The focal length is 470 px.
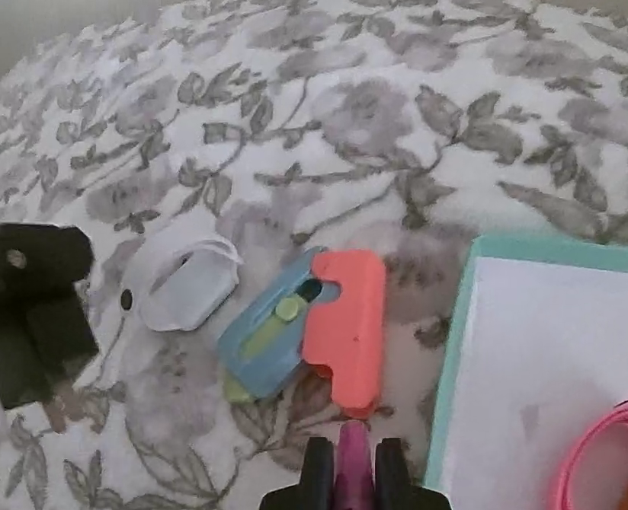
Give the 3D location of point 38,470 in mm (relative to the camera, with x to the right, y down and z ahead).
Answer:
(-158, 113, 209)

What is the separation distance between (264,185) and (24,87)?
0.533 m

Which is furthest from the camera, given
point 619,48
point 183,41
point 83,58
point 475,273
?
point 83,58

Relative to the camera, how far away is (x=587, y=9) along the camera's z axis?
303 millimetres

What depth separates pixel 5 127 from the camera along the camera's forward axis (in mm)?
495

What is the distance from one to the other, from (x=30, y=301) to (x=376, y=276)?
13.4cm

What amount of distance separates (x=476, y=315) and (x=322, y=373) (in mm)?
69

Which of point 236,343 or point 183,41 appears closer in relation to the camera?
point 236,343

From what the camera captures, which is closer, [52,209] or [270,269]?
[270,269]

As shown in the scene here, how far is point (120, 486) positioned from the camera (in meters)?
0.192

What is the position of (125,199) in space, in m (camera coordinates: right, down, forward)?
(-0.131, -0.042, 0.307)

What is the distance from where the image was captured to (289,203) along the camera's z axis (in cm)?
25.4

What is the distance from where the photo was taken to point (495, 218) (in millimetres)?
207

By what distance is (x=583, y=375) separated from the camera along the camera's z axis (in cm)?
16.0

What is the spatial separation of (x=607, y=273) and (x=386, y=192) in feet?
0.376

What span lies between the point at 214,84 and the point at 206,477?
0.295 m

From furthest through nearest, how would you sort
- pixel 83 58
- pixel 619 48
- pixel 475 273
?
pixel 83 58
pixel 619 48
pixel 475 273

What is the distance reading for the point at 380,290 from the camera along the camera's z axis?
0.194 meters

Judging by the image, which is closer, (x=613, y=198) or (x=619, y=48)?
(x=613, y=198)

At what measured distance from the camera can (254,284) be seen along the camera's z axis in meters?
0.233

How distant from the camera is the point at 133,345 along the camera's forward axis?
0.771 feet

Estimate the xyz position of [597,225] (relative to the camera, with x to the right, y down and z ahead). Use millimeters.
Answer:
(132, -18, 192)

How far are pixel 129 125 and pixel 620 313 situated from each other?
0.371 meters
